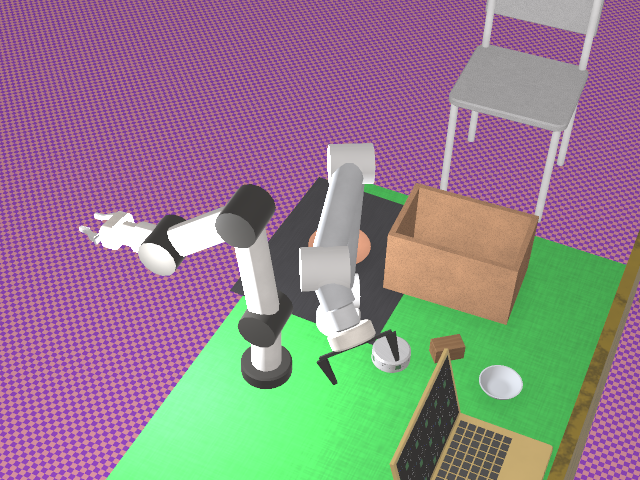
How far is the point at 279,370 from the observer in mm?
2195

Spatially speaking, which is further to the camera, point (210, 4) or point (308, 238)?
point (210, 4)

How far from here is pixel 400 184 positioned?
408.6cm

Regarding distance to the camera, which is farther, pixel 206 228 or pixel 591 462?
pixel 591 462

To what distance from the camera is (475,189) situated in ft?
13.365

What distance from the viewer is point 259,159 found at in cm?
418.1

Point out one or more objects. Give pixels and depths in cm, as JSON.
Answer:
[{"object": "can", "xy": [386, 358], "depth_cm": 222.6}, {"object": "bowl", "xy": [500, 382], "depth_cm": 222.5}]

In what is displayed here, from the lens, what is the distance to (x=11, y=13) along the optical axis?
16.283 feet

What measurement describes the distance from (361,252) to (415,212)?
0.535 ft

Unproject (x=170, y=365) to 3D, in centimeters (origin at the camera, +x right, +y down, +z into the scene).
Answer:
(-49.1, 41.2, 337.8)

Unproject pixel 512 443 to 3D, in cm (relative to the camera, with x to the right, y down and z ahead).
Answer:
(39.3, 41.5, 209.8)

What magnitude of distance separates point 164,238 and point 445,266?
2.168ft

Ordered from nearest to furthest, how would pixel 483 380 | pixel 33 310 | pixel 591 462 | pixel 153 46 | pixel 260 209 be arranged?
pixel 260 209 < pixel 483 380 < pixel 591 462 < pixel 33 310 < pixel 153 46

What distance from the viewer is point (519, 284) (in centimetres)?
238.4

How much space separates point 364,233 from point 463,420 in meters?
0.593

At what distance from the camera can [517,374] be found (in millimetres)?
2215

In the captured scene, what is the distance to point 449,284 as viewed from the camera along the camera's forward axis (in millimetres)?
2342

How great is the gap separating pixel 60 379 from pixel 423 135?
1848 millimetres
